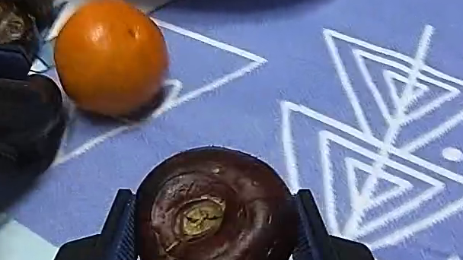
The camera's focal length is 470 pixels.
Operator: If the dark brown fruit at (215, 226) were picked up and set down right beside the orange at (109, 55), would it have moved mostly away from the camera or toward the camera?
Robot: away from the camera
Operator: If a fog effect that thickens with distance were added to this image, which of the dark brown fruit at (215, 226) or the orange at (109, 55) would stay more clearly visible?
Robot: the dark brown fruit
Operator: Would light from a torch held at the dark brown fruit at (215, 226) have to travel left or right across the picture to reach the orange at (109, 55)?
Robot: left
